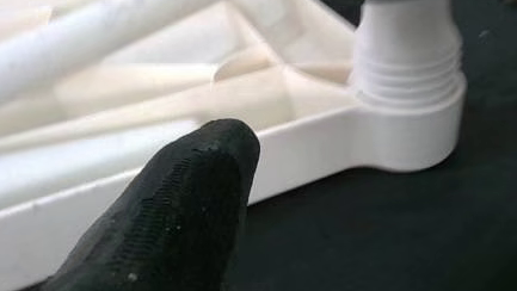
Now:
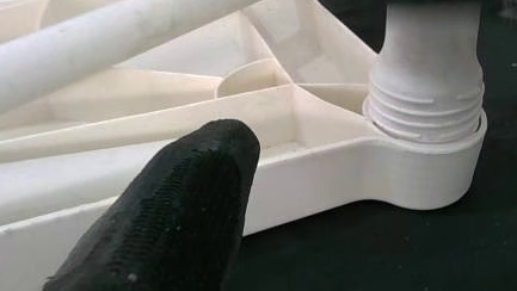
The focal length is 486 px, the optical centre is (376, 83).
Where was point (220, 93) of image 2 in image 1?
[216, 79]
